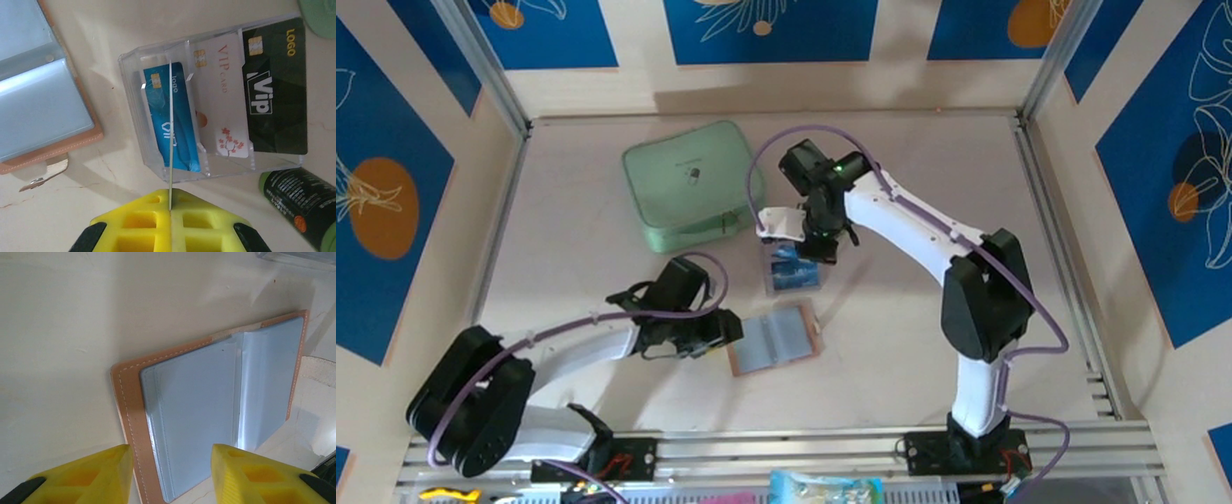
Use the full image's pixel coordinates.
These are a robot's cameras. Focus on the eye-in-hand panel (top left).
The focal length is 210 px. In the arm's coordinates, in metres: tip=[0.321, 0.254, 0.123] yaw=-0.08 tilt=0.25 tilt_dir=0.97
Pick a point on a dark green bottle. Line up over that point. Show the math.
Dark green bottle: at (302, 210)
Where the gripper would land: (158, 144)
Offset right in the image ~ 0.111 m
Offset up in the image ~ -0.048 m
Image right, in the arm's axes = (cos(yaw), sin(yaw)) = (cos(-0.08), sin(-0.08)) = (0.997, -0.080)
Image up, in the arm's axes = (-sin(yaw), cos(yaw)) = (0.080, 0.997)
Move = offset right * image right + offset up * image up = 0.111 * (0.997, -0.080) + (-0.048) * (0.080, 0.997) = (0.107, -0.057) m
New position = tip + move = (0.321, 0.254) + (0.107, -0.057) = (0.428, 0.197) m
Distance to move = sqrt(0.107**2 + (-0.057)**2) = 0.121 m
Already lined up (within 0.02 m)? 0.121 >= 0.02, so no
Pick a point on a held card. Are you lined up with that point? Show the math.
Held card: at (183, 121)
Where the gripper would land: (158, 144)
Offset right in the image ~ 0.018 m
Offset up in the image ~ 0.022 m
Image right, in the arm's axes = (cos(yaw), sin(yaw)) = (cos(-0.08), sin(-0.08)) = (0.997, -0.080)
Image up, in the arm's axes = (-sin(yaw), cos(yaw)) = (0.080, 0.997)
Move = offset right * image right + offset up * image up = 0.018 * (0.997, -0.080) + 0.022 * (0.080, 0.997) = (0.020, 0.020) m
New position = tip + move = (0.321, 0.254) + (0.020, 0.020) = (0.341, 0.274) m
Distance to move = sqrt(0.020**2 + 0.020**2) = 0.028 m
Lined up (within 0.02 m)? 0.028 >= 0.02, so no
